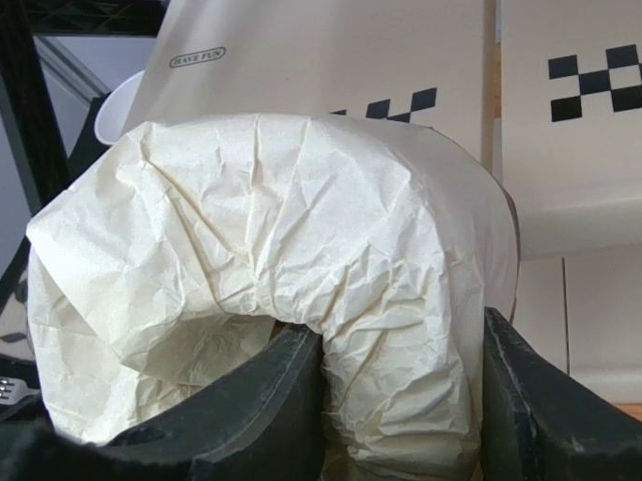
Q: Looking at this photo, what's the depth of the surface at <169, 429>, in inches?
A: Approximately 3 inches
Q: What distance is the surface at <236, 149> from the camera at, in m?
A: Approximately 0.13 metres
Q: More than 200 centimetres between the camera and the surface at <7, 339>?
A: No
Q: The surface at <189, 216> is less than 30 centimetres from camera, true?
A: Yes
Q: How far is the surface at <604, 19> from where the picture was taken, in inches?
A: Approximately 10 inches
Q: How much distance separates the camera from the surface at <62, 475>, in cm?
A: Approximately 4 centimetres
